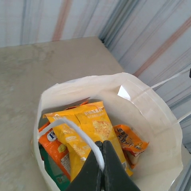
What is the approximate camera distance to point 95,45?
2.441ft

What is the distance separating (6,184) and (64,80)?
13.20 inches

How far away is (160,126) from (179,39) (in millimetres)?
472

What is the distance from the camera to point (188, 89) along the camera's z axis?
0.623m

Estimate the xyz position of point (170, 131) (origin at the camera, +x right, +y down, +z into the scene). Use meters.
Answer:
(0.130, 0.063, 0.264)

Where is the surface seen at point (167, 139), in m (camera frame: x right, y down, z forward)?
(0.128, 0.078, 0.272)

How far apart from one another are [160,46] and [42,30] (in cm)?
47.5

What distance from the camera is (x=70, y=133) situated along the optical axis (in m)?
0.231

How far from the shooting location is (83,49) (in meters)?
0.687

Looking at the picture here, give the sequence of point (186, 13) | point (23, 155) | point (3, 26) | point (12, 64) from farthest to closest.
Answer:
point (186, 13) > point (12, 64) > point (3, 26) > point (23, 155)

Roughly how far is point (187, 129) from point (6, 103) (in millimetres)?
716

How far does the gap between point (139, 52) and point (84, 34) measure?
27.3 centimetres

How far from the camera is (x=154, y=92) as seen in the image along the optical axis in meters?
0.257

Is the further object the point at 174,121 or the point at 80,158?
the point at 174,121

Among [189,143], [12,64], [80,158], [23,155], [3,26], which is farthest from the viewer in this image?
[189,143]

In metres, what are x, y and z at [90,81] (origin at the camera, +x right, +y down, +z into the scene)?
(-0.007, -0.021, 0.237)

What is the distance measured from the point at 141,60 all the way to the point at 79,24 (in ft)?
1.065

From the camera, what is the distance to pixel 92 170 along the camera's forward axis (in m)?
0.063

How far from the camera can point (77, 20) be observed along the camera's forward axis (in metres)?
0.613

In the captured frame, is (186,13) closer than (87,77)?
No

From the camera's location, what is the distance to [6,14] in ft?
1.412

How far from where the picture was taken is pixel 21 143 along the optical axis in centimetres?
39.0

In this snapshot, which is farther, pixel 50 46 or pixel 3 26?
pixel 50 46
